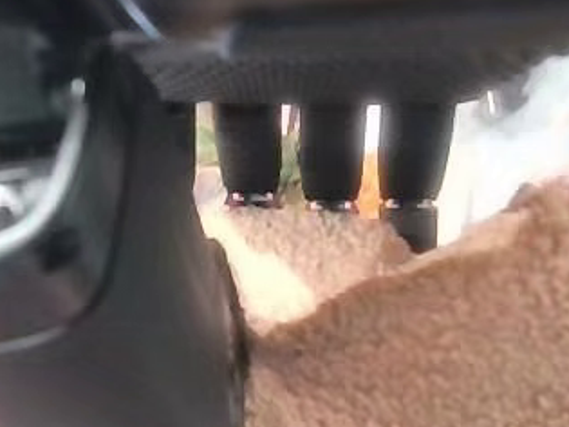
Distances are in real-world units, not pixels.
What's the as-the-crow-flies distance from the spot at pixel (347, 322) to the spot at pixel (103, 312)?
Roughly 0.036 meters in a straight line.

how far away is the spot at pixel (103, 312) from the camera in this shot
Around 0.064 meters.

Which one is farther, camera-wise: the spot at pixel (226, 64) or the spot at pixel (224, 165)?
The spot at pixel (224, 165), it's more distant.

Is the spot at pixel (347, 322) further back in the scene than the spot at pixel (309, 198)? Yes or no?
no

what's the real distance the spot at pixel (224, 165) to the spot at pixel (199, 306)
About 0.043 meters.

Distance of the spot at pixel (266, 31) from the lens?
Roughly 0.062 meters.

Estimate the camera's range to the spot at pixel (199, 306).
0.079 meters, roughly.

